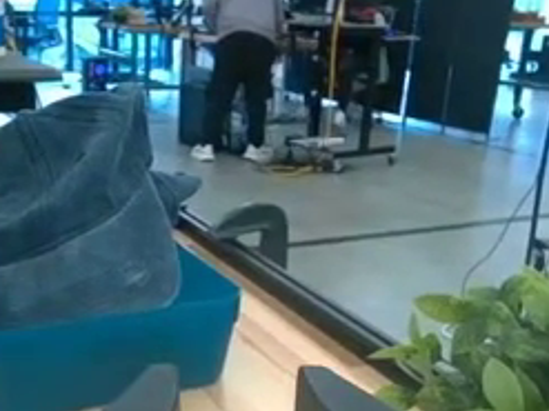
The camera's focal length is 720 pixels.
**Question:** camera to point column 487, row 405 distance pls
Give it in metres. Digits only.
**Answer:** 0.314

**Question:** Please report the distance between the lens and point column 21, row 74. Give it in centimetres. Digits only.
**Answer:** 101.7

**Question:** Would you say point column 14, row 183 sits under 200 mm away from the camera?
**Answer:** No.

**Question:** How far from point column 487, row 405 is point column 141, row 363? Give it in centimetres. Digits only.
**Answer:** 22.6

